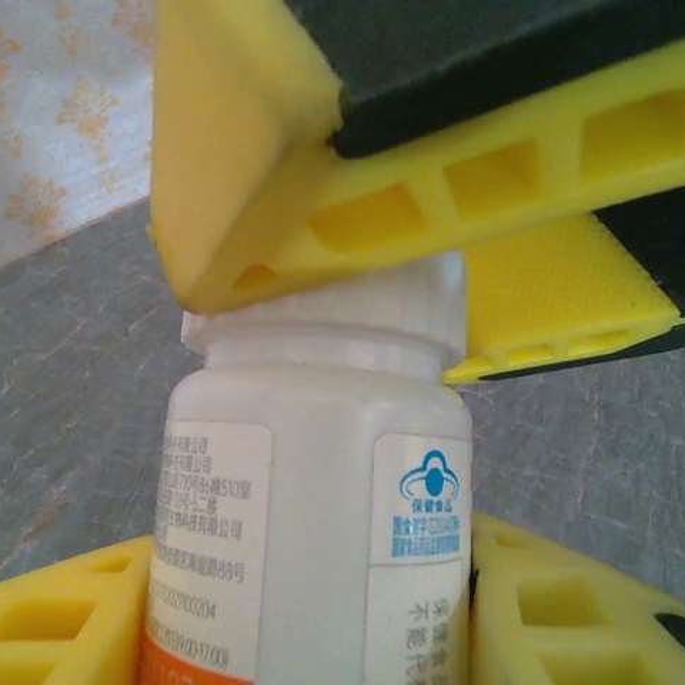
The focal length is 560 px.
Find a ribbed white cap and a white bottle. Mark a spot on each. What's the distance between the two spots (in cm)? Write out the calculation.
Ribbed white cap: pixel (417, 298), depth ≈ 7.1 cm
White bottle: pixel (313, 560), depth ≈ 6.1 cm
Offset in the image plane ≈ 3.2 cm
Depth offset = 7.1 - 6.1 = 1.0 cm
Straight-line distance = √(offset in the image plane² + depth offset²) = √(3.2² + 1.0²) = 3.4 cm
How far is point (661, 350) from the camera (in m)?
0.10
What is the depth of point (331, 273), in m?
0.06
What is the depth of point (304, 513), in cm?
6.2
